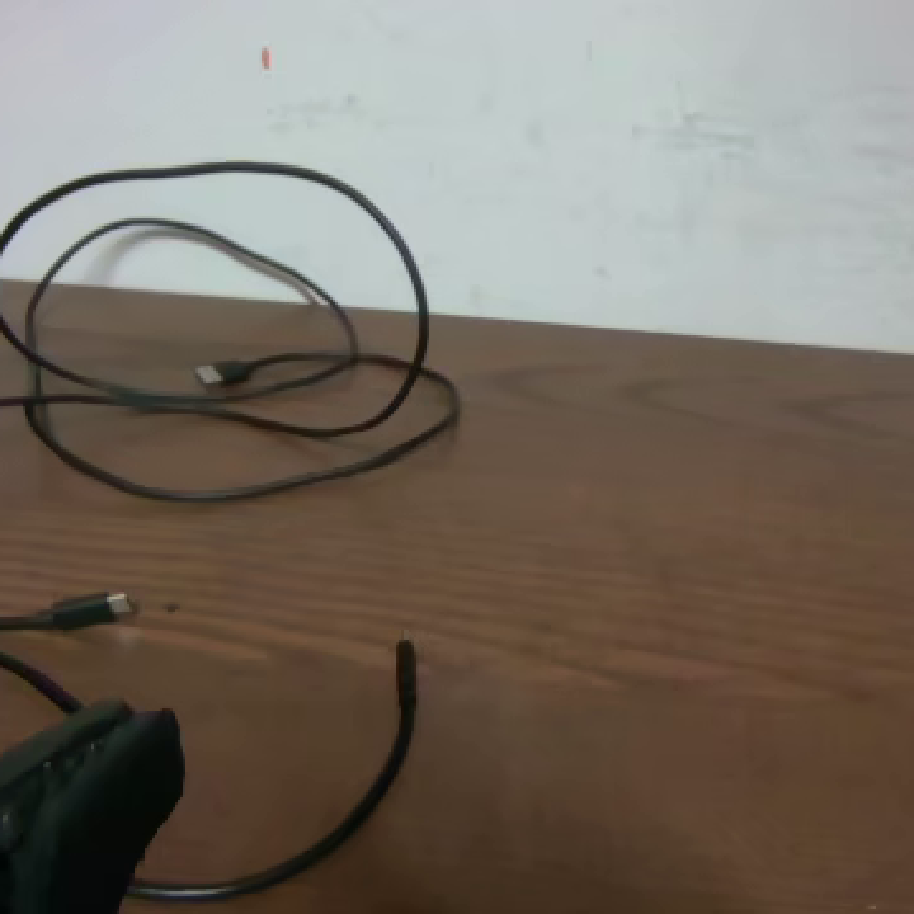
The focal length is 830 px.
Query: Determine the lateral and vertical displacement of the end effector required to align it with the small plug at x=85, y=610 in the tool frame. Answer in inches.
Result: 7.3 inches to the left / 4.9 inches down
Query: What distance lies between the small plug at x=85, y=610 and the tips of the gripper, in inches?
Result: approximately 11.6 inches
